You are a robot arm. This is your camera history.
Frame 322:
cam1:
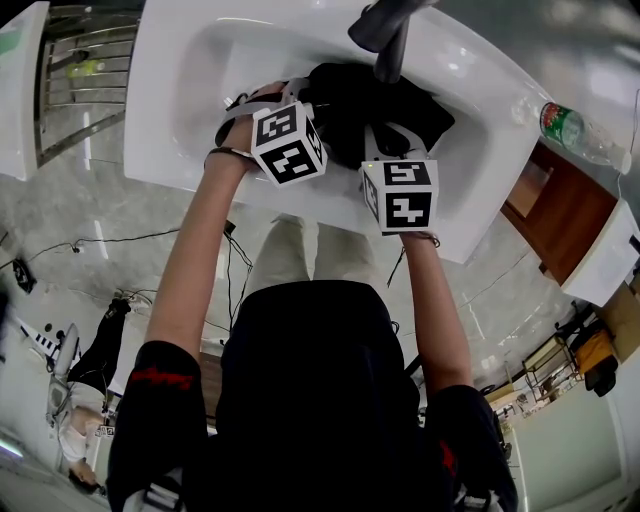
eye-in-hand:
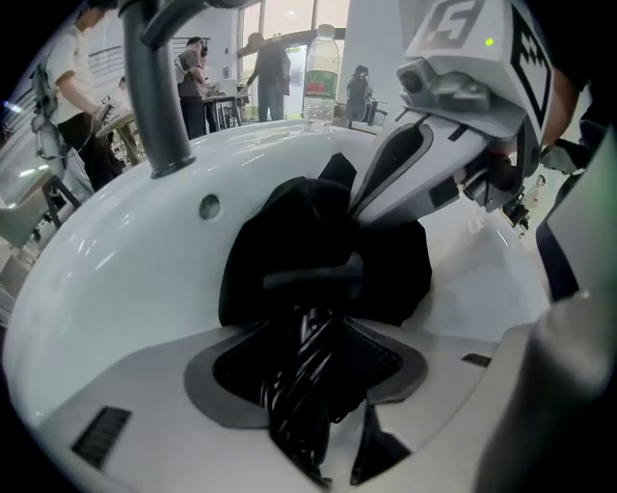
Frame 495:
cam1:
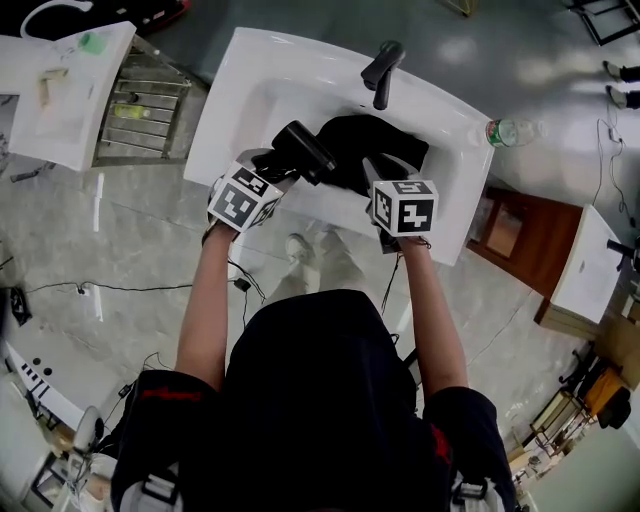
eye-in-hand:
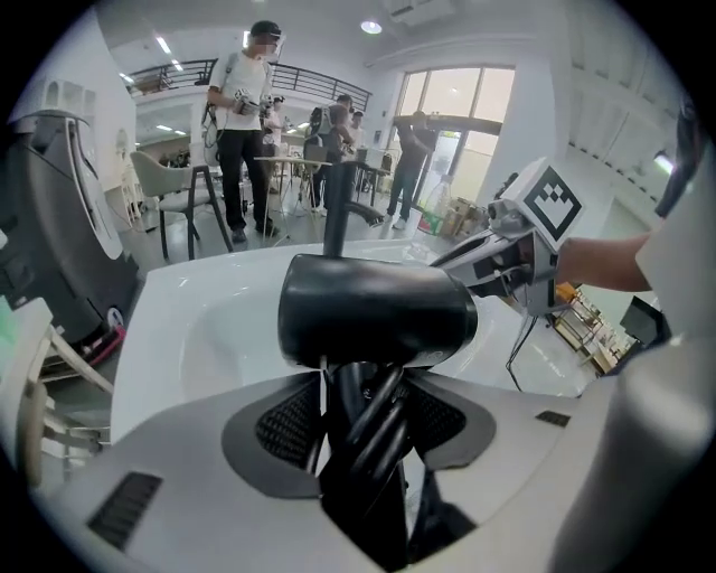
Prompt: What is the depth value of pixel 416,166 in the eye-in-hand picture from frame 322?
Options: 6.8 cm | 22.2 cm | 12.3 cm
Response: 6.8 cm

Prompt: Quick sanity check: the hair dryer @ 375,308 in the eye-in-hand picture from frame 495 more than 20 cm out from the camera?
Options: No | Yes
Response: No

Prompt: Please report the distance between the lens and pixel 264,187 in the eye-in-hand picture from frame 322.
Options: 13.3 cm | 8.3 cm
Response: 13.3 cm

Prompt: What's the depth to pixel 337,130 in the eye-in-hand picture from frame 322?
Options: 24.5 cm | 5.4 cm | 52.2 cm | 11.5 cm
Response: 24.5 cm

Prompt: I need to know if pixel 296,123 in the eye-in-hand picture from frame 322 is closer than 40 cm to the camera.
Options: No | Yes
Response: Yes

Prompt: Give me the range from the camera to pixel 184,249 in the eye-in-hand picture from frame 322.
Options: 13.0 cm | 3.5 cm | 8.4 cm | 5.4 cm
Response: 8.4 cm

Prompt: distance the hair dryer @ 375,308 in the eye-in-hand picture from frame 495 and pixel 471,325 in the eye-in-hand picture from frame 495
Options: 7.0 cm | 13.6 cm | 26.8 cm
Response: 7.0 cm

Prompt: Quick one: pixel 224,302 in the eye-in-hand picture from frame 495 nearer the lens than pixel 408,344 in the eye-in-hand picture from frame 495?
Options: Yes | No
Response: No

